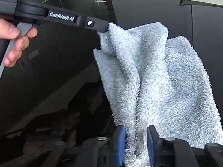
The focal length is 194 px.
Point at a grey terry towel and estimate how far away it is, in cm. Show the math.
Position in the image: (159, 82)
Endpoints: (111, 111), (210, 83)
Apparent size = sqrt((210 - 111)^2 + (111 - 83)^2) = 103 px
True size: about 11.8 cm
Distance from the camera = focal length * true size / apparent size = 194 * 11.8 / 103 = 22.2 cm
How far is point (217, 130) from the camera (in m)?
0.170
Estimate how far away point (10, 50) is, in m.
0.221
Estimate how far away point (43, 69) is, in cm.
34.8
